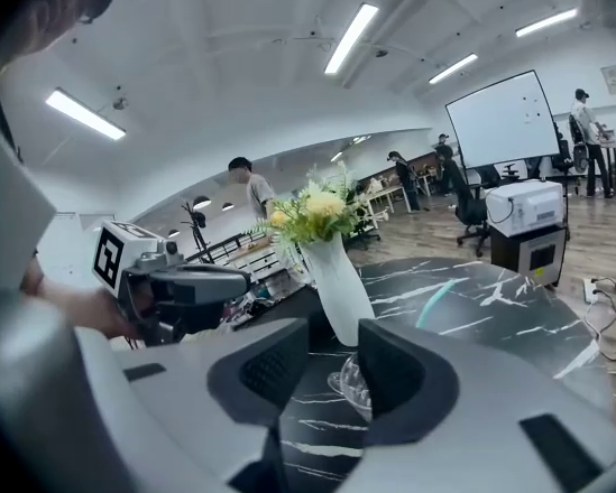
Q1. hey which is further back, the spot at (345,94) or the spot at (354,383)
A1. The spot at (345,94)

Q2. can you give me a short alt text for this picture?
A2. a gripper reaches toward a white vase of yellow flowers on a dark marbled table, with people working in a big room behind it.

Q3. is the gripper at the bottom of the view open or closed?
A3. open

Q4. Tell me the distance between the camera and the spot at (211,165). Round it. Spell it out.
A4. Nine feet

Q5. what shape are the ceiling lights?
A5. long, thin rectangles

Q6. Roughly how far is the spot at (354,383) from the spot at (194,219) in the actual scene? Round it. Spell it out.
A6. Nine feet

